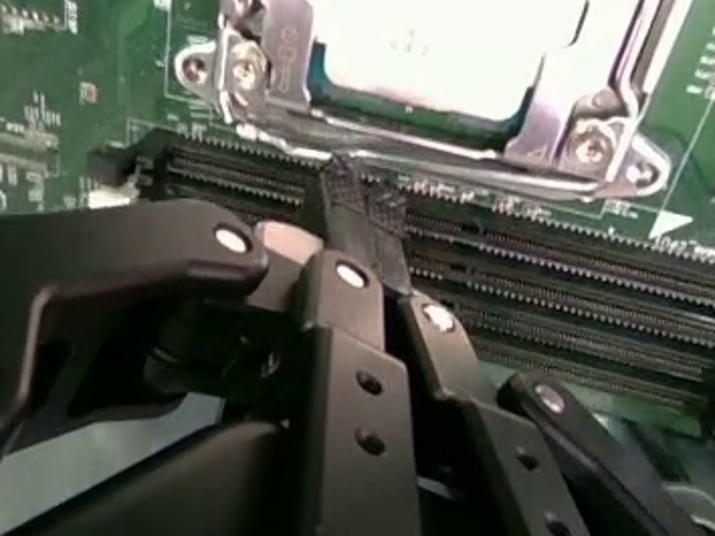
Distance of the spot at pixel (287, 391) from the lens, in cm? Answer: 9.6 cm
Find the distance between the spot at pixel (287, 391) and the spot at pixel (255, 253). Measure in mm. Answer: 24 mm
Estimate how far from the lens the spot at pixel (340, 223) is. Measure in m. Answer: 0.139 m
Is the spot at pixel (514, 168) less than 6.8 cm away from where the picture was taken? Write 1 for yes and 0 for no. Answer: 0
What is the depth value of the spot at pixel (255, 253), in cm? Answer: 11.2 cm
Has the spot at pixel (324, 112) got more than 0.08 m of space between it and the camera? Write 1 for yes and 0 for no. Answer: 1
